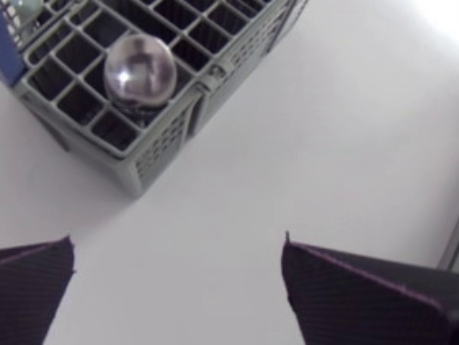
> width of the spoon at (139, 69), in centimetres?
Approximately 2.9 centimetres.
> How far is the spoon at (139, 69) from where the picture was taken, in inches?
Approximately 5.4 inches.
